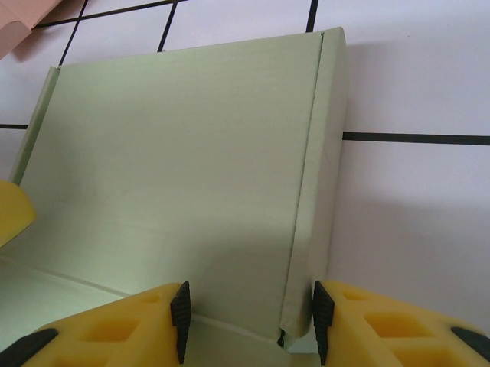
Break down the path from the hand to the paper box at column 176, row 166 into its three gripper-frame parts. In millimeters, please. Answer in JSON. Positive means right and down and forward. -> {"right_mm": -28, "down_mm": -29, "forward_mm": 36}
